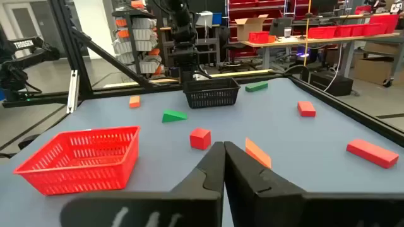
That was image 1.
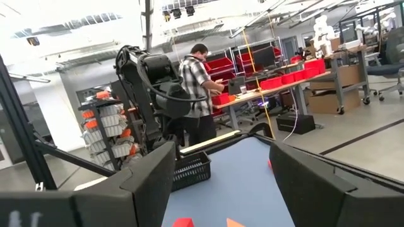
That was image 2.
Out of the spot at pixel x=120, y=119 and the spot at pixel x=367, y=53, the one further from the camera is the spot at pixel x=367, y=53.
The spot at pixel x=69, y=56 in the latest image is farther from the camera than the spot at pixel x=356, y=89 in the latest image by 114 centimeters.
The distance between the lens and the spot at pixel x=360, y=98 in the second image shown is 329 centimeters.
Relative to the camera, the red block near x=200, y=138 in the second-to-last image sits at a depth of 37 centimeters.
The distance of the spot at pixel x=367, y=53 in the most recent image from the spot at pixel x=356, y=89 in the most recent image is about 66 centimeters.
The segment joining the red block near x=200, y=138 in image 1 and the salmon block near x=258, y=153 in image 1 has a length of 10 centimeters.
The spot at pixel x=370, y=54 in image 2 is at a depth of 334 centimeters.
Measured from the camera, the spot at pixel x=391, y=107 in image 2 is 285 centimeters away.
